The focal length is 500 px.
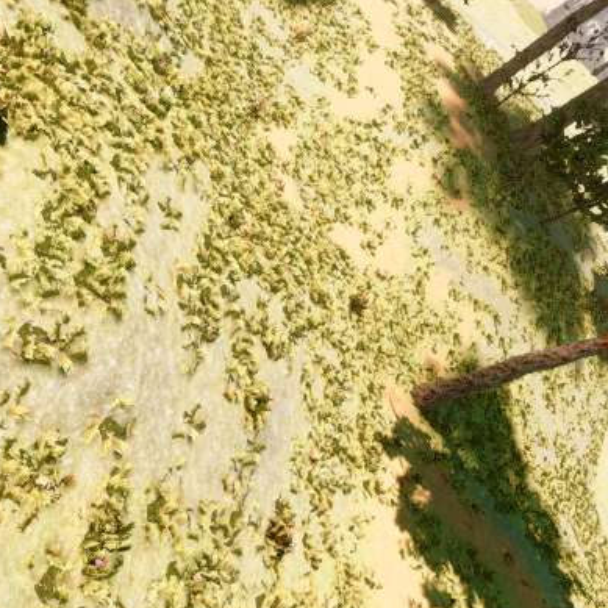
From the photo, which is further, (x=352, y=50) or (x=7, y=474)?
(x=352, y=50)

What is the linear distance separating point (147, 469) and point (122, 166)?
470 centimetres

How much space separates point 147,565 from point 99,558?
1.20 metres

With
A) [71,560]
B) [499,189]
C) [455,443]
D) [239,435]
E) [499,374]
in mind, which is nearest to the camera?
[71,560]

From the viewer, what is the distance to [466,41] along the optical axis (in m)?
31.1

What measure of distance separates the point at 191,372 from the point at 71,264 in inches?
109

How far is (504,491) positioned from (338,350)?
835cm

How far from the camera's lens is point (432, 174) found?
2150 centimetres

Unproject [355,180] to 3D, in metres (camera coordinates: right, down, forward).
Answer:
(1.91, -4.77, 19.17)

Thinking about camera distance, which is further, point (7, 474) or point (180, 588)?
point (180, 588)

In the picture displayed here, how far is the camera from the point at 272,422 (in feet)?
35.4

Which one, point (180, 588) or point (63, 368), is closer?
point (63, 368)

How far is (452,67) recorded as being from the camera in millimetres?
25717

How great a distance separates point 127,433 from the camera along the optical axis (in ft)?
22.8

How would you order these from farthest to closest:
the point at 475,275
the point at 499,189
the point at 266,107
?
1. the point at 499,189
2. the point at 475,275
3. the point at 266,107

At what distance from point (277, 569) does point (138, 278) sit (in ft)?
21.5

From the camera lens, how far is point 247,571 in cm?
937

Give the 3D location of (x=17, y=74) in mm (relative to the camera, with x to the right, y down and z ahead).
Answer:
(-3951, -3171, 6387)

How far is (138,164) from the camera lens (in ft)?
26.7

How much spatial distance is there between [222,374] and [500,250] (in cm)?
1725

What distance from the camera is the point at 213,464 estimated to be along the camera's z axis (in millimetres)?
8752

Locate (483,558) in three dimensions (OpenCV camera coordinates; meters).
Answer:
(5.06, 7.25, 15.37)

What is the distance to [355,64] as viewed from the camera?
21.4 meters
